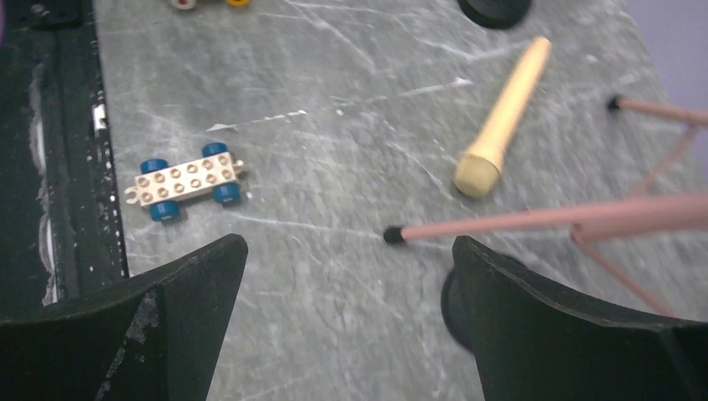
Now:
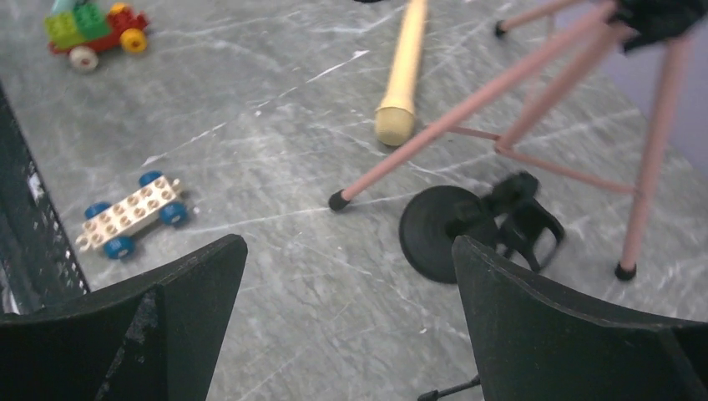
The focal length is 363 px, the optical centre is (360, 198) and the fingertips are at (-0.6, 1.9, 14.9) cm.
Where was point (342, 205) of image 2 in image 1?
[397, 240]
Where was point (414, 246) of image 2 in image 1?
[455, 306]
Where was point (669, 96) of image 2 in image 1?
out of view
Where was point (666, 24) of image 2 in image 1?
out of view
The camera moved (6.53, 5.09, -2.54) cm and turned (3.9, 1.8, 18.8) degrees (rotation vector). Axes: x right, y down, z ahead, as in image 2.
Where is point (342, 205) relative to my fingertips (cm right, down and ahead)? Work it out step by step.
Same point in image 1: (397, 240)
Lens distortion: small
Without the rotation = (397, 240) rotated by (-3.9, -1.8, -18.8) degrees = (402, 252)
Disparity in x = 402 - 342 = 60 px
Pixels from centre = 402 - 360 = 42 px
Depth = (focal length * move right - pixels from centre * move ahead) / disparity = (363 * 6.53 - 42 * (-2.54)) / 60 = (2370.39 - (-106.68)) / 60 = 2477.07 / 60 = 41.3 cm
Right of the camera = (x - centre x) * depth / focal length = (342 - 360) * 41.3 / 363 = -2.0 cm
Down from the camera = (y - centre y) * depth / focal length = (205 - 198) * 41.3 / 363 = 0.8 cm
From the fingertips = (right, down, depth) - fingertips = (-2.0, 0.8, 41.3) - (-0.6, 1.9, 14.9) = (-1.4, -1.1, 26.4) cm
If I closed now, would that point be between the fingertips? no
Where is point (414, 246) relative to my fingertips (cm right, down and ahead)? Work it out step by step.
Same point in image 1: (455, 306)
Lens distortion: small
Without the rotation = (455, 306) rotated by (-3.9, -1.8, -18.8) degrees = (479, 297)
Disparity in x = 479 - 414 = 65 px
Pixels from centre = 479 - 360 = 119 px
Depth = (focal length * move right - pixels from centre * move ahead) / disparity = (363 * 6.53 - 119 * (-2.54)) / 65 = (2370.39 - (-302.26)) / 65 = 2672.65 / 65 = 41.1 cm
Right of the camera = (x - centre x) * depth / focal length = (414 - 360) * 41.1 / 363 = 6.1 cm
Down from the camera = (y - centre y) * depth / focal length = (246 - 198) * 41.1 / 363 = 5.4 cm
From the fingertips = (right, down, depth) - fingertips = (6.1, 5.4, 41.1) - (-0.6, 1.9, 14.9) = (6.7, 3.5, 26.2) cm
If I closed now, would that point be between the fingertips? no
